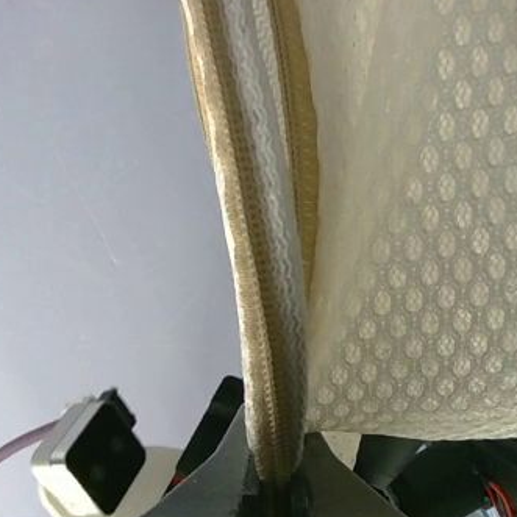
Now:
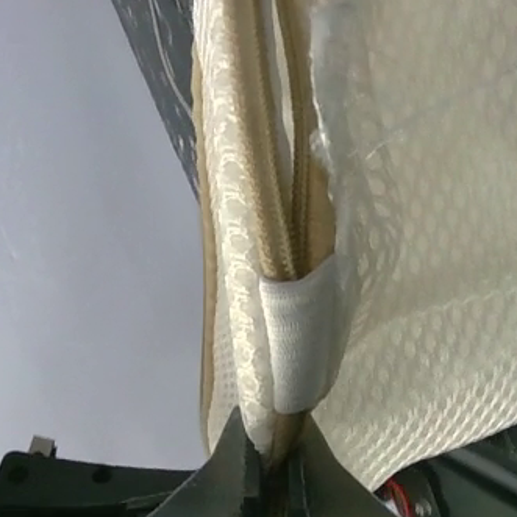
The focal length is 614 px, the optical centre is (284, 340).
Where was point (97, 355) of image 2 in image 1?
[195, 358]
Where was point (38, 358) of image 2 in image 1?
[139, 360]
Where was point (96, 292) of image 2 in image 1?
[193, 296]
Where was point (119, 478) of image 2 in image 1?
moved
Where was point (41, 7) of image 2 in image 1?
[140, 23]
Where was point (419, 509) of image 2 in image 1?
out of view
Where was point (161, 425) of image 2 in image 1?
hidden
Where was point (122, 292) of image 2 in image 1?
[218, 296]
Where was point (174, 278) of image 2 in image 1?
hidden
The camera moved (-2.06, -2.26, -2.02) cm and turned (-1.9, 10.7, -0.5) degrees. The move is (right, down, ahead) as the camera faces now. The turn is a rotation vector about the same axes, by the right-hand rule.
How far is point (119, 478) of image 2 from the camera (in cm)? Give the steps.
Same point in image 1: it moved, so can't triangulate
Estimated depth ≈ 22.1 cm
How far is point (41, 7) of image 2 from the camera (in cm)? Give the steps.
Same point in image 1: (140, 23)
Lens distortion: too large to triangulate
Estimated depth ≈ 64.1 cm
